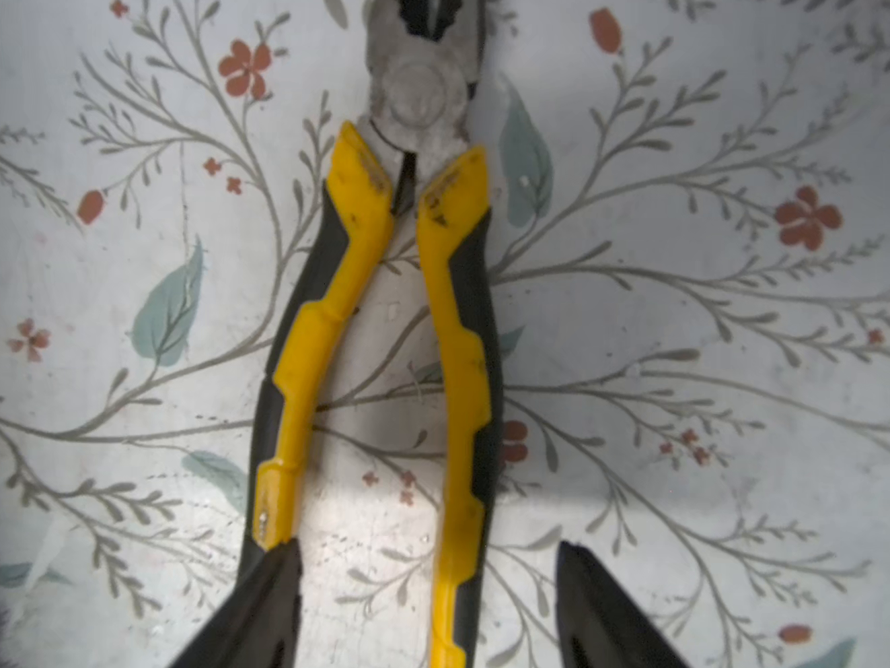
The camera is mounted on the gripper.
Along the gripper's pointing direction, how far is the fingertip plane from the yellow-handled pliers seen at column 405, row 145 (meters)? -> approximately 0.036 metres
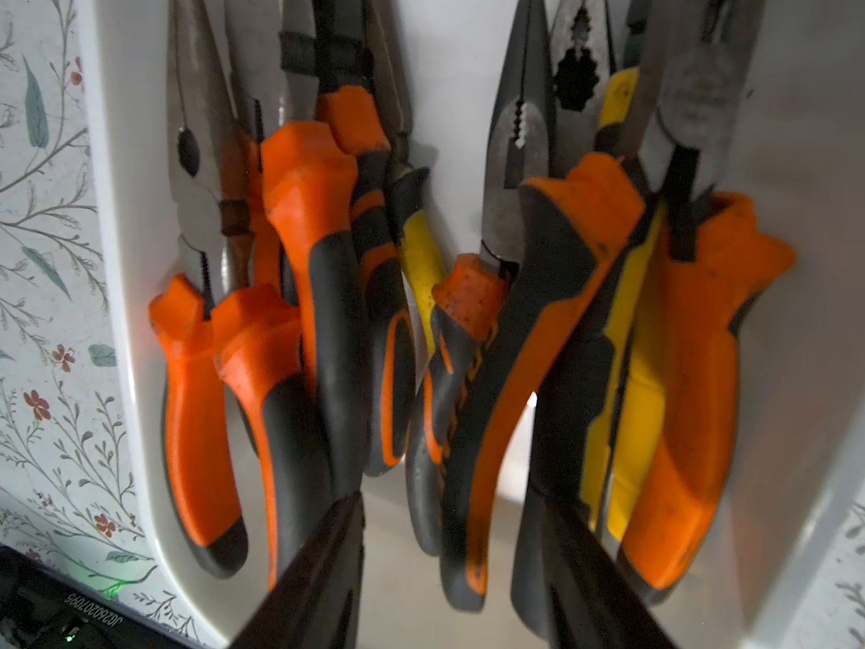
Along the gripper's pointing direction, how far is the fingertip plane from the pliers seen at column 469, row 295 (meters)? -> approximately 0.041 metres
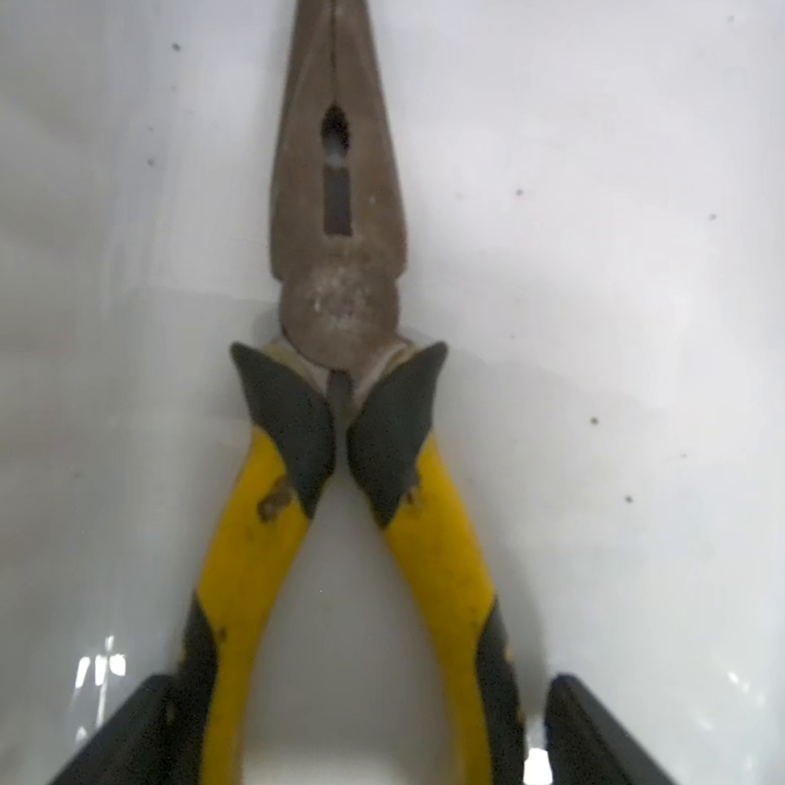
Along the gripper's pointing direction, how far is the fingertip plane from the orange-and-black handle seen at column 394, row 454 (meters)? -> approximately 0.006 metres
